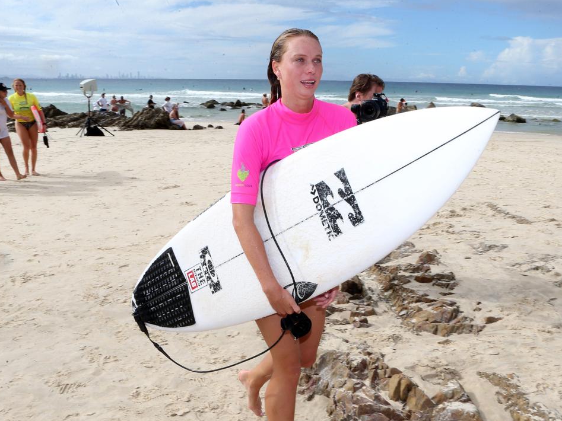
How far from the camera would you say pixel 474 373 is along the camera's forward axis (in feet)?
8.44

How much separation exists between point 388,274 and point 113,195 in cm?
437

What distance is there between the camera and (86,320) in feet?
11.3

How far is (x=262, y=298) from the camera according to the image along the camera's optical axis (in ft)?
6.77

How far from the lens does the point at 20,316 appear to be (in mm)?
3527

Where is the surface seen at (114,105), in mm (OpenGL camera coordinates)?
(-7066, 4476, -21874)

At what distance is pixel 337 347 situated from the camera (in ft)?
9.32

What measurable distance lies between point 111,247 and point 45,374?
215cm

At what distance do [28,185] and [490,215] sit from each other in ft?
21.2

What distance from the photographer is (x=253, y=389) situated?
2.33 meters

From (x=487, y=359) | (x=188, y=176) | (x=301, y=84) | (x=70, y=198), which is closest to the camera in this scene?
(x=301, y=84)

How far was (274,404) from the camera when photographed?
194 cm

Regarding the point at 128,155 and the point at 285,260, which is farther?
the point at 128,155

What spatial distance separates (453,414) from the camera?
219 cm

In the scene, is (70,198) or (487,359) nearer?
(487,359)

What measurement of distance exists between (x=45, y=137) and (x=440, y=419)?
856cm

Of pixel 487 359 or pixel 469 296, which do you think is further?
pixel 469 296

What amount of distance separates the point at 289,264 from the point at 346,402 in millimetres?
821

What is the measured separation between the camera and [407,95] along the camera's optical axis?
60.3 m

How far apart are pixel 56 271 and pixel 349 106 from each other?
9.27 feet

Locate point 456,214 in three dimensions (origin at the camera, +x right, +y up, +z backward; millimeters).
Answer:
(1989, -44, -5528)

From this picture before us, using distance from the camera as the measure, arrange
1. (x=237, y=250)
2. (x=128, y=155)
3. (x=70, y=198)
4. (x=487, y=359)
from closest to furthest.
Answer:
(x=237, y=250) < (x=487, y=359) < (x=70, y=198) < (x=128, y=155)

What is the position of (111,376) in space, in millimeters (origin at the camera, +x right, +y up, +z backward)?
(-922, -908, -2800)
